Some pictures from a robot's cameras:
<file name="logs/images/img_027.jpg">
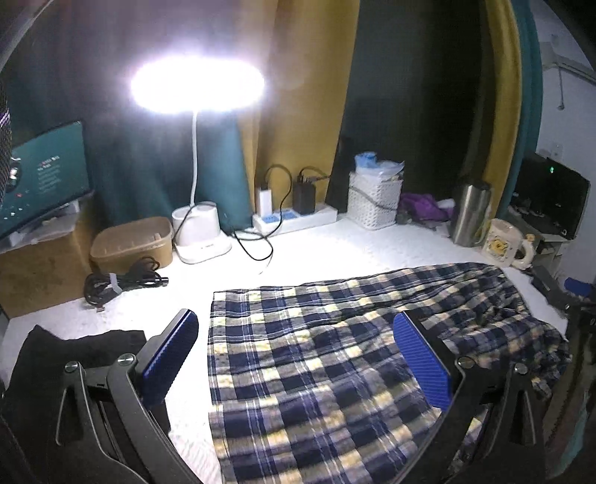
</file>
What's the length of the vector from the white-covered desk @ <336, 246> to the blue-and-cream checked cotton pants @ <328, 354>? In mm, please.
247 millimeters
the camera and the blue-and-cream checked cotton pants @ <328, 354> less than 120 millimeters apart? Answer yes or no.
no
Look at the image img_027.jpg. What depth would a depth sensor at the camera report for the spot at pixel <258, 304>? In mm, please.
294 millimeters
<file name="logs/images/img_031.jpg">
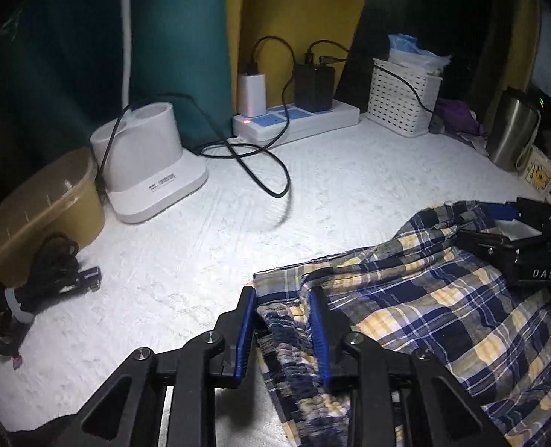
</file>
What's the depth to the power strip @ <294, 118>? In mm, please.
268 millimeters
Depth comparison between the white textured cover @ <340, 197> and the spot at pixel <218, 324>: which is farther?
the white textured cover @ <340, 197>
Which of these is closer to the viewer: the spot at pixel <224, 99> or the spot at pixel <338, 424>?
the spot at pixel <338, 424>
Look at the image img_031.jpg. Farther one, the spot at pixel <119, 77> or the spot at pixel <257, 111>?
the spot at pixel <257, 111>
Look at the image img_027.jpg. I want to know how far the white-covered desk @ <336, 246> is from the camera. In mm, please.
442 millimeters
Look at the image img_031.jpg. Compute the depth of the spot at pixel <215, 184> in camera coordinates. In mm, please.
215 millimeters
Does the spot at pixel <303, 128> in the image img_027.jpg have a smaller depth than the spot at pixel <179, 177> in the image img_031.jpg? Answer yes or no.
no
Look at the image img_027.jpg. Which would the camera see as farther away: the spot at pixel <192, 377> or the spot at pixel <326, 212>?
the spot at pixel <326, 212>
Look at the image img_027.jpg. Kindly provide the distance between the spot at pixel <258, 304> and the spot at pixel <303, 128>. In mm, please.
345 millimeters
